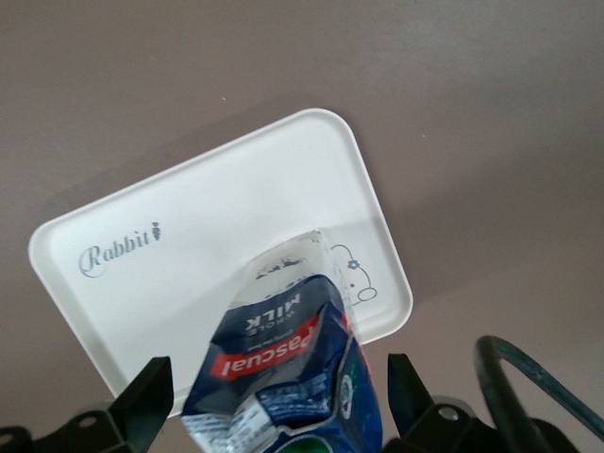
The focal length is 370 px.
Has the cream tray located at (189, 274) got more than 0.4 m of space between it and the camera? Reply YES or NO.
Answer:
NO
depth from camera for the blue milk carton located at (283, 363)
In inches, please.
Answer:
5.8 in
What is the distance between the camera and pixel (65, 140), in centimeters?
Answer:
30.7 cm
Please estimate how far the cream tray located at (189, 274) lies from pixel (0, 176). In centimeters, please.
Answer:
18.2 cm
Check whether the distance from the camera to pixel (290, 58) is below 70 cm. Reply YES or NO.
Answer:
YES
